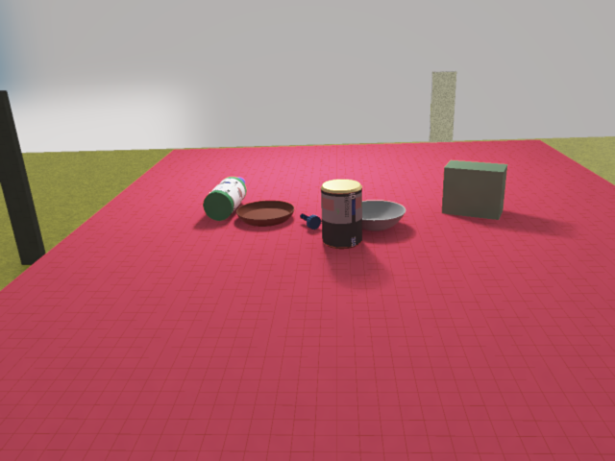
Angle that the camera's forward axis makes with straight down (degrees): 68°
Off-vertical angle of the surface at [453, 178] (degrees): 0°
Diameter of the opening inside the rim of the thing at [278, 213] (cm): 11.8 cm
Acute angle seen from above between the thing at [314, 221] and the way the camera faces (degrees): 31°
